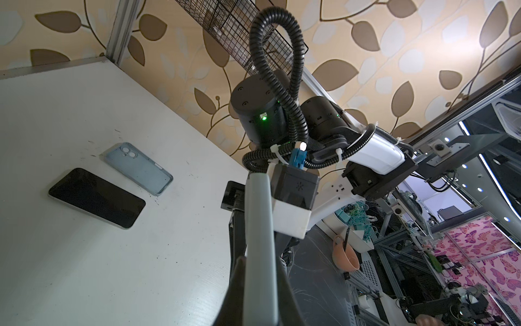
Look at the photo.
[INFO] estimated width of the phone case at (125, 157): 73 mm
